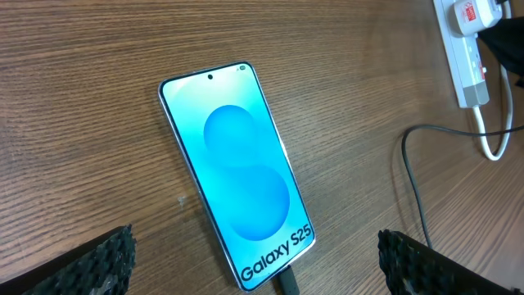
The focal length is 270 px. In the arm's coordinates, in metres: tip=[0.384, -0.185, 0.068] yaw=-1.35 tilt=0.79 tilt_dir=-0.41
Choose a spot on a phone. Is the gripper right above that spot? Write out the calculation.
Phone: pixel (214, 102)
Where the gripper would land: (192, 219)
Error right in the image ≈ 0.007 m
Error up in the image ≈ 0.074 m
Image right, in the arm's axes = (cos(yaw), sin(yaw)) = (cos(-1.35), sin(-1.35)) = (0.219, -0.976)
Image up, in the arm's axes = (-sin(yaw), cos(yaw)) = (0.976, 0.219)
Move = error right × image right + error up × image up = 0.007 × (0.219, -0.976) + 0.074 × (0.976, 0.219) = (0.074, 0.009) m
Target = tip + move = (0.384, -0.185) + (0.074, 0.009) = (0.458, -0.176) m
Distance to move = √(0.074² + 0.009²) = 0.075 m
Lined up (within 0.02 m)? 0.075 ≥ 0.02, so no
